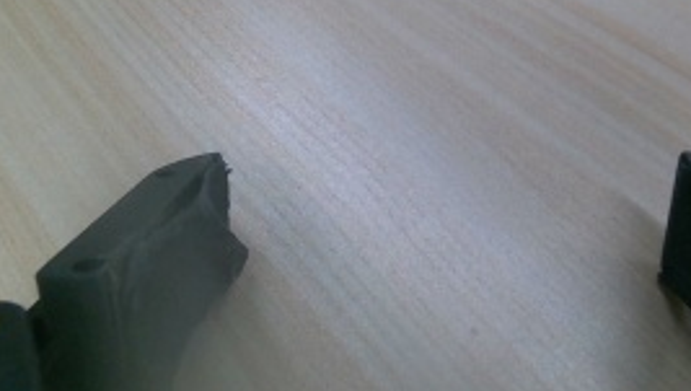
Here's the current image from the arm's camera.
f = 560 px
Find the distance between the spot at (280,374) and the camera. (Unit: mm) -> 98
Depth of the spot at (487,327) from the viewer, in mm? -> 98
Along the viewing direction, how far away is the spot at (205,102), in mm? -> 123
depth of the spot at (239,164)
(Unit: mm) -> 116
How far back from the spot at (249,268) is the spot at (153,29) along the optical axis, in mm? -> 26
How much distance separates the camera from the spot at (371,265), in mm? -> 105
